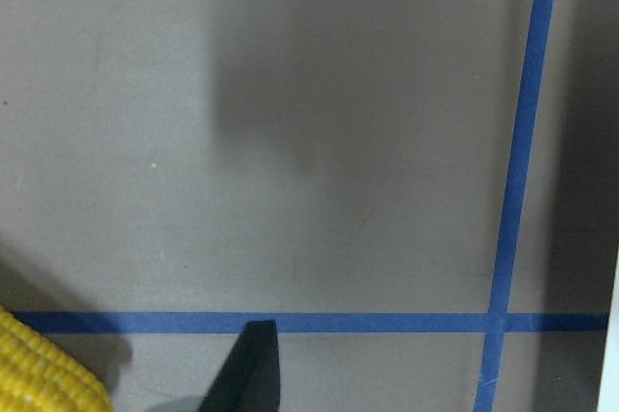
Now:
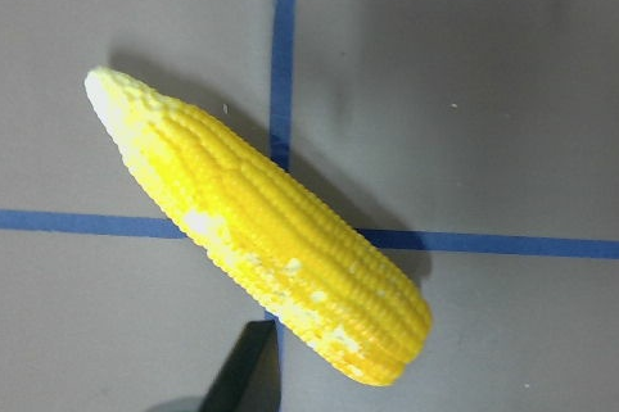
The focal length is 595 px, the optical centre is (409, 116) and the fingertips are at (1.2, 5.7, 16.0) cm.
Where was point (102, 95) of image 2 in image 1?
out of view
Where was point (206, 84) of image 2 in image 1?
out of view
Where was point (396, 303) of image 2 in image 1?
[50, 409]
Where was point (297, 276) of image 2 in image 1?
out of view
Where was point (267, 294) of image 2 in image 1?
out of view
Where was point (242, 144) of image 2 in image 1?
out of view
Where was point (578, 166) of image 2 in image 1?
[308, 232]
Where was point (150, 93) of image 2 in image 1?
out of view
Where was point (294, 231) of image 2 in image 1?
out of view
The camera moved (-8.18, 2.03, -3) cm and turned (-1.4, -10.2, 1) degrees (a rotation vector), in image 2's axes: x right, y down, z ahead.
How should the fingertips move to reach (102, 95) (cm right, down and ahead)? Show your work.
Match in image 1: out of view, so can't triangulate
Depth by eye: about 24.9 cm
Right of the camera = (x - centre x) * depth / focal length = (102 - 409) * 24.9 / 595 = -12.8 cm
Down from the camera = (y - centre y) * depth / focal length = (95 - 116) * 24.9 / 595 = -0.9 cm
From the fingertips = (right, down, depth) - fingertips = (-12.8, -0.9, 24.9) - (1.2, 5.7, 16.0) = (-14.0, -6.6, 8.9) cm
If I closed now, would that point be between the fingertips? no
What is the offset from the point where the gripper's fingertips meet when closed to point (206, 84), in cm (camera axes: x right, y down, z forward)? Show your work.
Match in image 1: out of view, so can't triangulate
Depth by eye: about 28.1 cm
Right of the camera = (x - centre x) * depth / focal length = (206 - 409) * 28.1 / 595 = -9.6 cm
Down from the camera = (y - centre y) * depth / focal length = (84 - 116) * 28.1 / 595 = -1.5 cm
From the fingertips = (right, down, depth) - fingertips = (-9.6, -1.5, 28.1) - (1.2, 5.7, 16.0) = (-10.8, -7.2, 12.1) cm
If I closed now, would that point be between the fingertips? no
